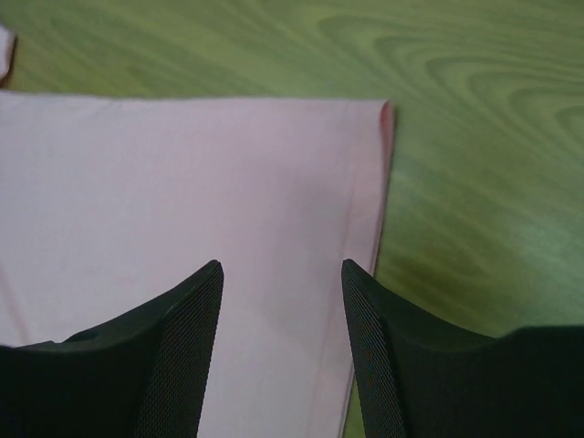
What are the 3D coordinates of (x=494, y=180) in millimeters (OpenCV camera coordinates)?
(93, -19, 167)

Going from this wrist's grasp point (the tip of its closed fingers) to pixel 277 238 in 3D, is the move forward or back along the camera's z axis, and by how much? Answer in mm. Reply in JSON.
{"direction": "forward", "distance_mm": 71}

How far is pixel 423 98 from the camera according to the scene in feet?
0.59

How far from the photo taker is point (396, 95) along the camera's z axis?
186 mm

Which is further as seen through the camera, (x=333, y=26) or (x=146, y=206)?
(x=146, y=206)

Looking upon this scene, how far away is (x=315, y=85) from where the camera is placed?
206 mm

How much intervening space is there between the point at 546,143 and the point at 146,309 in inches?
6.80

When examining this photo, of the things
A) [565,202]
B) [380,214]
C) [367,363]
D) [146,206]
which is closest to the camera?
[367,363]

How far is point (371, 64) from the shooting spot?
19.1 centimetres

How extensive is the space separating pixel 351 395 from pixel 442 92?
0.17 m

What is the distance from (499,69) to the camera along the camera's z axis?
6.48 inches

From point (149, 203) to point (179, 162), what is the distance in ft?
0.13

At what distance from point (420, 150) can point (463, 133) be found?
0.82 inches

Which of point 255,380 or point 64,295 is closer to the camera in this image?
point 255,380

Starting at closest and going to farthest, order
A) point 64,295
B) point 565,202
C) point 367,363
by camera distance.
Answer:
1. point 367,363
2. point 565,202
3. point 64,295

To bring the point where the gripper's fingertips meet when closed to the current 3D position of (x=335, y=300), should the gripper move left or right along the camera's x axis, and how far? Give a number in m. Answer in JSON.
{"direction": "right", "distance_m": 0.029}

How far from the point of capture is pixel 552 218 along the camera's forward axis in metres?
0.16

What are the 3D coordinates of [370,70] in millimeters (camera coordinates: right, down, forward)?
(41, -80, 191)

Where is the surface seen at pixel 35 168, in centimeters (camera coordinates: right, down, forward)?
(-23.9, -4.9, 33.0)

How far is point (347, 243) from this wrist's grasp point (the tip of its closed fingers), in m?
0.06

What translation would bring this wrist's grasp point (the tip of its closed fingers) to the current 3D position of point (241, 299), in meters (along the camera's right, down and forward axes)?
(-0.029, 0.031, 0.084)

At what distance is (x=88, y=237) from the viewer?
0.30 m

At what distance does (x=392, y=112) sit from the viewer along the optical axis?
0.19 m

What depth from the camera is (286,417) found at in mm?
220

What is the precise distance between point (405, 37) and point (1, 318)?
1.416ft

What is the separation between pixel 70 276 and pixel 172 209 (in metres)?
0.13

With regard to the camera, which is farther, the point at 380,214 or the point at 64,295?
the point at 64,295
